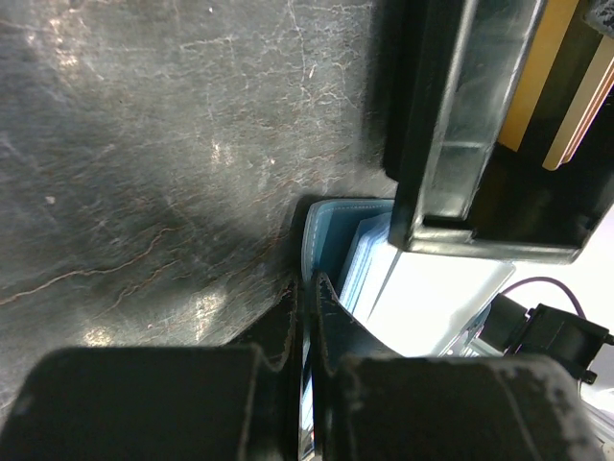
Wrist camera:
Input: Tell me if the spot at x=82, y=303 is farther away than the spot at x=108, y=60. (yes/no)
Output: yes
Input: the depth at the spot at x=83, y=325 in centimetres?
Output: 9.4
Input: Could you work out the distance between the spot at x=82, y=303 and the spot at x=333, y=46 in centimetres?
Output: 9.6
